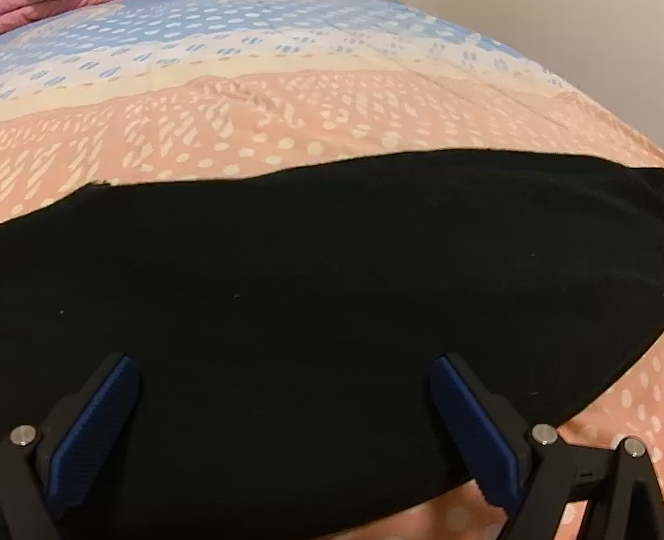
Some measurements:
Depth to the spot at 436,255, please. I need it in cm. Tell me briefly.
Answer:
Looking through the camera, the spot at 436,255 is about 15.4 cm away.
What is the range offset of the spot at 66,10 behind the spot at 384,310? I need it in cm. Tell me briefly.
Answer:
The front-to-back separation from the spot at 384,310 back to the spot at 66,10 is 61.5 cm.
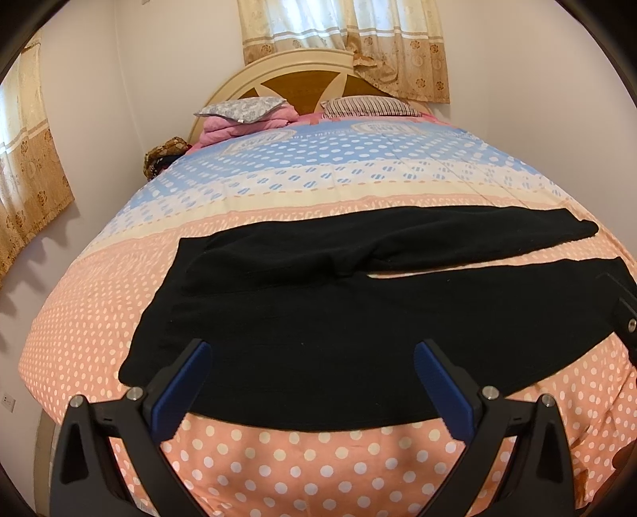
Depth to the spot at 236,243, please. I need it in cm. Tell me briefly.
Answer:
Looking through the camera, the spot at 236,243 is about 32.6 cm away.
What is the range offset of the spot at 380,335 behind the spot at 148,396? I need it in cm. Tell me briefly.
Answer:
The front-to-back separation from the spot at 148,396 back to the spot at 380,335 is 15.1 cm.
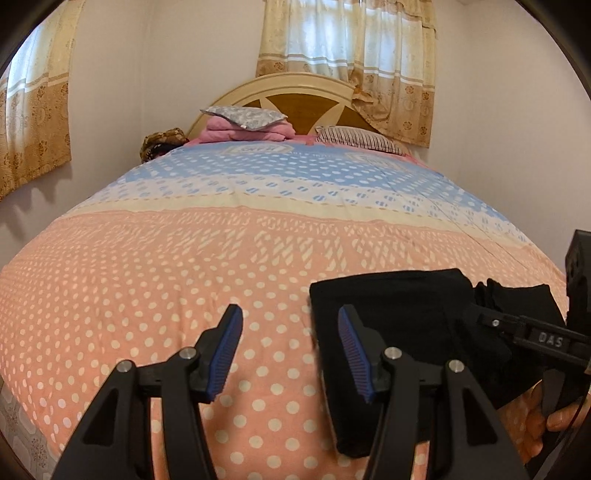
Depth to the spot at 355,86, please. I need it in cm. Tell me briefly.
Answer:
Looking through the camera, the spot at 355,86 is about 138.3 cm away.
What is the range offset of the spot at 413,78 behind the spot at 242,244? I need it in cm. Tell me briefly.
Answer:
The front-to-back separation from the spot at 242,244 back to the spot at 413,78 is 93.7 cm.
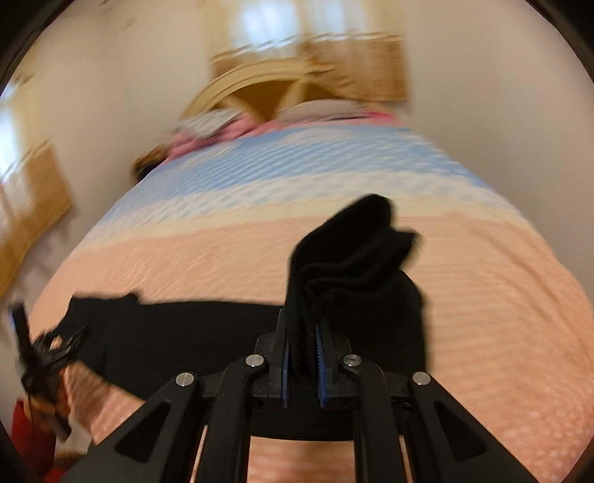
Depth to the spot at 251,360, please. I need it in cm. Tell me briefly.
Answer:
Looking through the camera, the spot at 251,360 is about 7.6 cm away.
